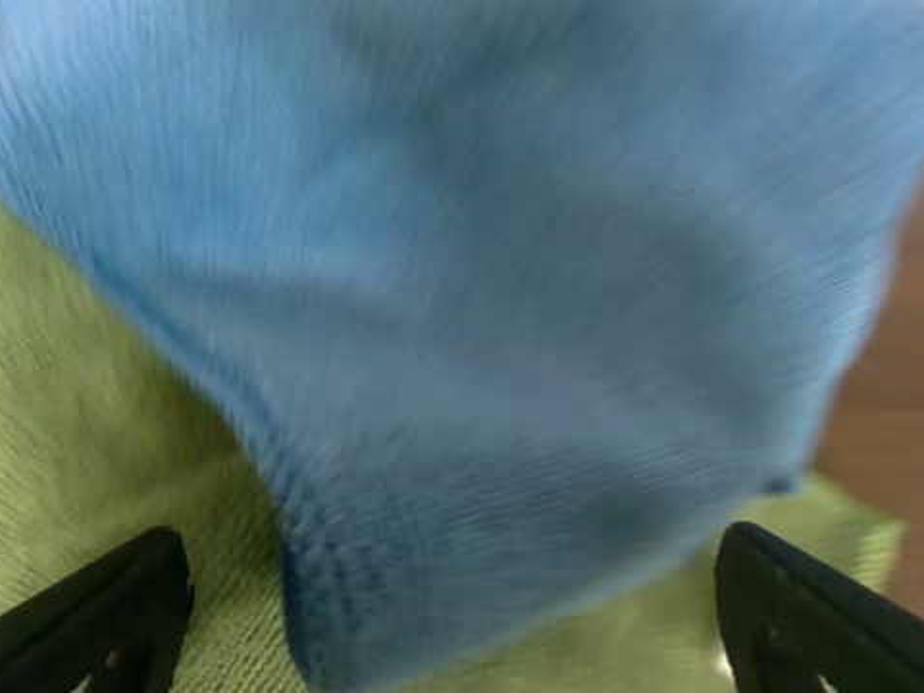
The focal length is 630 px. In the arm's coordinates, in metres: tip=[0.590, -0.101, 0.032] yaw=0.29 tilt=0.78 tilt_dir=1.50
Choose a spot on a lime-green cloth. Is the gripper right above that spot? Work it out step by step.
Lime-green cloth: pixel (27, 441)
Spot straight below the gripper: (391, 562)
Gap right in the picture ≈ -0.064 m
Gap up in the picture ≈ 0.019 m
Picture right, in the arm's axes = (cos(yaw), sin(yaw)) = (cos(0.29), sin(0.29)) = (0.958, 0.286)
Picture up, in the arm's axes = (-sin(yaw), cos(yaw)) = (-0.286, 0.958)
Move = gap right × picture right + gap up × picture up = -0.064 × (0.958, 0.286) + 0.019 × (-0.286, 0.958) = (-0.067, 0.000) m
Target = tip + move = (0.590, -0.101) + (-0.067, 0.000) = (0.523, -0.101) m
Distance to move = √((-0.067)² + 0.000²) = 0.067 m
Lined up (within 0.02 m)? 0.067 ≥ 0.02, so no
